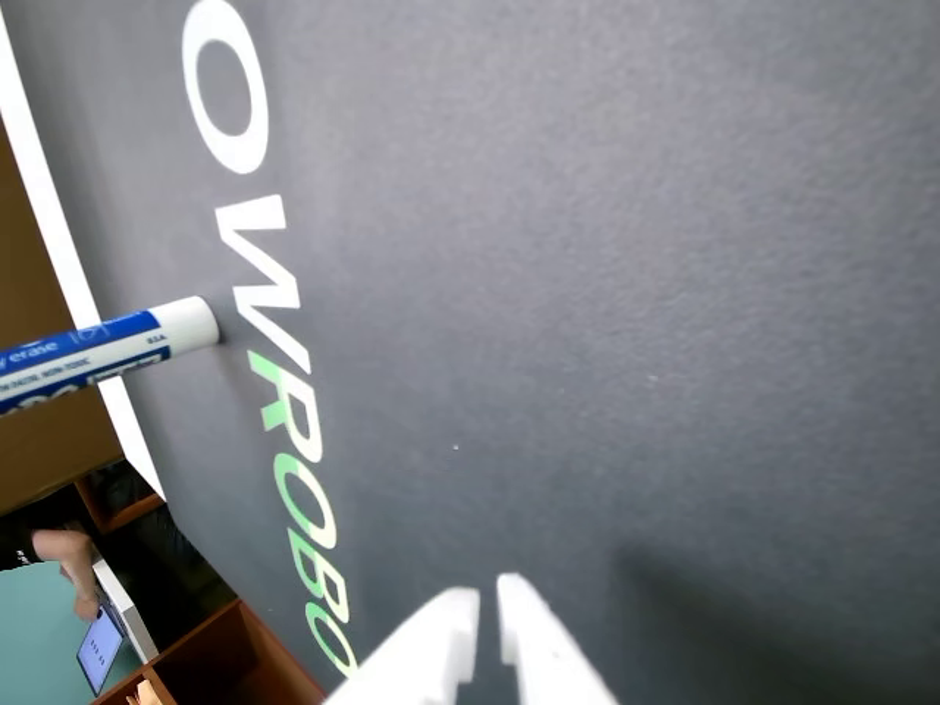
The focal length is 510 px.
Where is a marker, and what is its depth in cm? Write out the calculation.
Location: (40, 370)
Edge pixels: (93, 326), (111, 376)
Apparent size = √((111 − 93)² + (376 − 326)²) = 53 px
True size ≈ 1.6 cm
Distance from the camera = focal length × true size ÷ apparent size = 510 × 1.6 ÷ 53 = 15.4 cm
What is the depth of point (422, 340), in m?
0.110
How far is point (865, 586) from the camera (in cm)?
6.8
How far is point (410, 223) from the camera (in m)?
0.100
